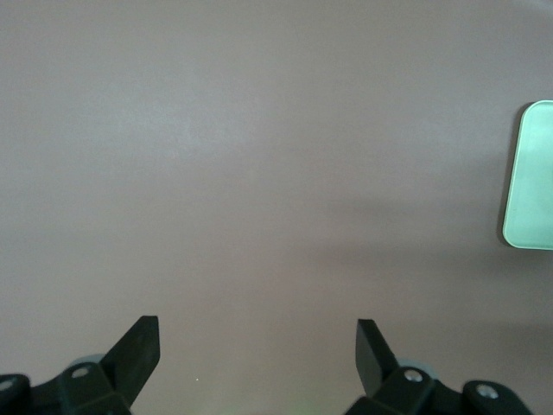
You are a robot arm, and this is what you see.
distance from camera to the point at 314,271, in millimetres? 641 mm
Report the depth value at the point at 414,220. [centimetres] 62.5 cm
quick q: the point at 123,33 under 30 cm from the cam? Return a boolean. false
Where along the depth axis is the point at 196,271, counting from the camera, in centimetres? 64.5 cm
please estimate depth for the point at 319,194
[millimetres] 621 mm
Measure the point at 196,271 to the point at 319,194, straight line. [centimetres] 27.8 cm
